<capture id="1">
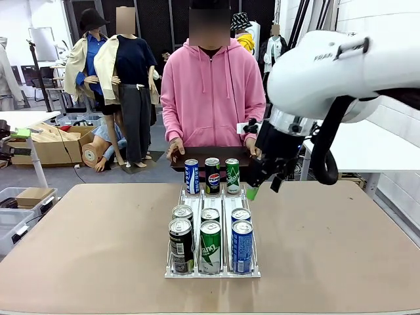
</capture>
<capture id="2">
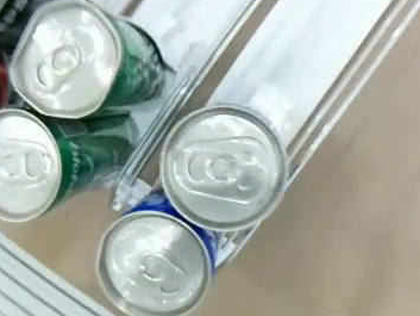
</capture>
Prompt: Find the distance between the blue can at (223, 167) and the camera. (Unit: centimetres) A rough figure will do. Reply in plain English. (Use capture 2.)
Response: The blue can at (223, 167) lies at roughly 17 centimetres from the camera.

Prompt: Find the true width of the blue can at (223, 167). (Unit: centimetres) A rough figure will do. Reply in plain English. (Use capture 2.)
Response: For the blue can at (223, 167), the width is 5 centimetres.

